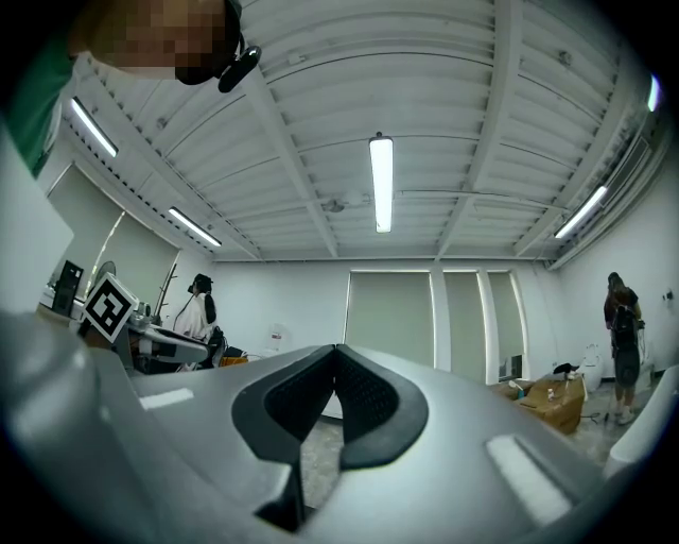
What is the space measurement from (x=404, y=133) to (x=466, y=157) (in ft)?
2.358

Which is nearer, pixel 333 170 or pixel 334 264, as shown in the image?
pixel 333 170

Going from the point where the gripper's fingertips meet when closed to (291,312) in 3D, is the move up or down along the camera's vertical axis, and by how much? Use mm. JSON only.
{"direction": "down", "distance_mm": 849}

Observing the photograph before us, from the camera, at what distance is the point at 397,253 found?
2720mm

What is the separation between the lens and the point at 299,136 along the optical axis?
1.291 metres

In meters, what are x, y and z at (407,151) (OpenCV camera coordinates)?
(0.717, -1.123, 1.303)

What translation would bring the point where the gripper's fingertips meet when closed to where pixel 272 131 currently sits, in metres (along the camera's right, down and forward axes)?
(-0.534, -1.219, 0.993)

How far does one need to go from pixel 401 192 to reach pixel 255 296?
3363 mm

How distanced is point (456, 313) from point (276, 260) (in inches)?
150.26

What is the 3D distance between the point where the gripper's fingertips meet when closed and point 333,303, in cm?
286.0

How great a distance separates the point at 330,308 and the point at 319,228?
143.5 cm

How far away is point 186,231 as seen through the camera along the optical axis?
119.09 inches

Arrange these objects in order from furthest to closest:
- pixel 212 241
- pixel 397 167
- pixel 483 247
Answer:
pixel 212 241 > pixel 483 247 > pixel 397 167

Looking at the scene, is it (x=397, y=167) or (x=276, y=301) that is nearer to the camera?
(x=397, y=167)

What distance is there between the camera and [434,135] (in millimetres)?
1089

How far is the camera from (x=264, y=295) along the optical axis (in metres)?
3.272

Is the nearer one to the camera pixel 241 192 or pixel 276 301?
pixel 241 192

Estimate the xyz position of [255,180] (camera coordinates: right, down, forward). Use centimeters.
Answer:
(-101.1, -109.2, 178.6)

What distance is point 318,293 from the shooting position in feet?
9.975

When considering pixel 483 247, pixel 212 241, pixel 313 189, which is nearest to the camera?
pixel 313 189

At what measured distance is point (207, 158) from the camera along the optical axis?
4.760 feet

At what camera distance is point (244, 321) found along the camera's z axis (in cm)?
309.6

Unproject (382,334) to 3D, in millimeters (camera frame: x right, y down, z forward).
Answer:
(801, 1145, 2527)

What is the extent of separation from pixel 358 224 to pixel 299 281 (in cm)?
166.3

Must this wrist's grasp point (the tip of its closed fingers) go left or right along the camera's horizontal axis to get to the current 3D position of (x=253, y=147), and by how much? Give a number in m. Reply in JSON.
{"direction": "left", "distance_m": 0.863}

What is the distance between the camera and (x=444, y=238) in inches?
87.75

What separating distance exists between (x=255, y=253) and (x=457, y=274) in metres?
4.185
